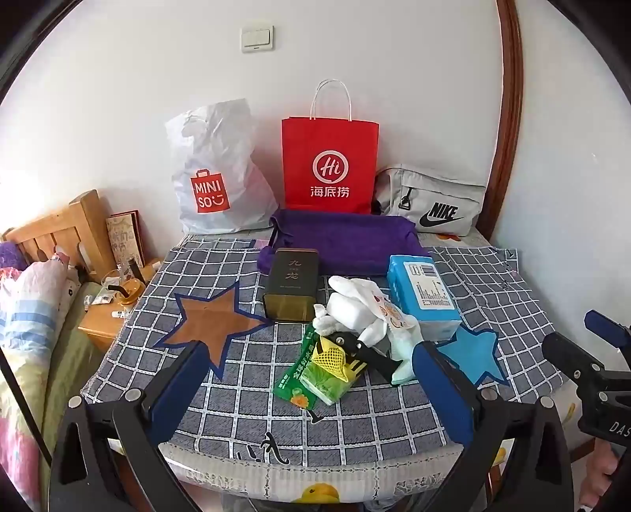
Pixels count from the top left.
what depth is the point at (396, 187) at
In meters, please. Roughly 0.589 meters
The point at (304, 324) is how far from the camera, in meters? Roughly 0.377 meters
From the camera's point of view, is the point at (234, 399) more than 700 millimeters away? No
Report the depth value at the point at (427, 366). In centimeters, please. Roughly 9.0 centimeters
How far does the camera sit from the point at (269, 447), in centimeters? Roughly 22.4 centimeters
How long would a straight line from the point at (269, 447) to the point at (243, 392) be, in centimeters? Roughly 8.3 centimeters
